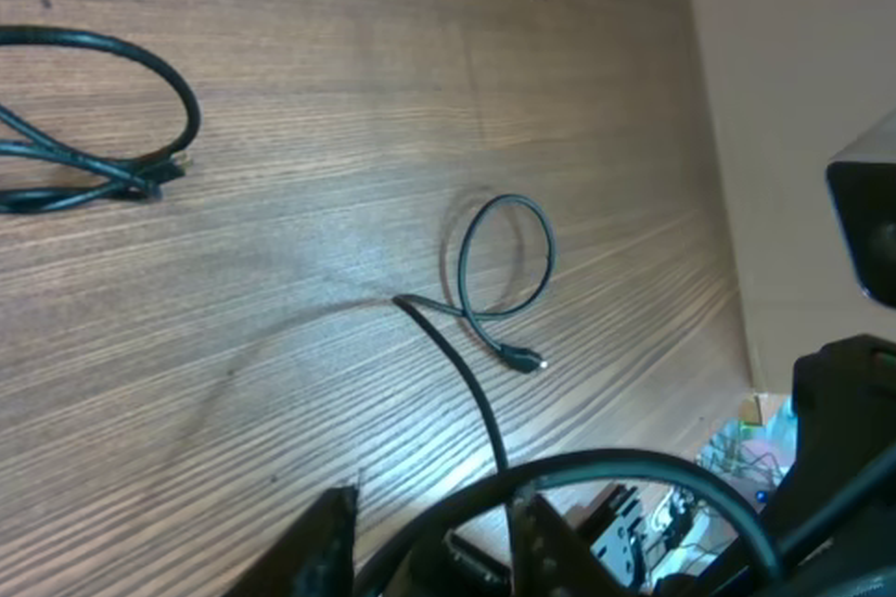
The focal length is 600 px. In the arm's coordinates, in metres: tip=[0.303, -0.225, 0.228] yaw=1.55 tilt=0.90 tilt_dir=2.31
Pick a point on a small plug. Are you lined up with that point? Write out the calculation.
Small plug: pixel (522, 358)
Spot straight below the gripper: (78, 424)
Error right in the picture ≈ 0.321 m
Error up in the picture ≈ 0.040 m
Picture right, in the arm's axes = (cos(yaw), sin(yaw)) = (cos(1.55), sin(1.55)) = (0.021, 1.000)
Picture up, in the arm's axes = (-sin(yaw), cos(yaw)) = (-1.000, 0.021)
Move = error right × picture right + error up × picture up = 0.321 × (0.021, 1.000) + 0.040 × (-1.000, 0.021) = (-0.033, 0.322) m
New position = tip + move = (0.303, -0.225) + (-0.033, 0.322) = (0.270, 0.097) m
Distance to move = √((-0.033)² + 0.322²) = 0.324 m
Lined up (within 0.02 m)? 0.324 ≥ 0.02, so no
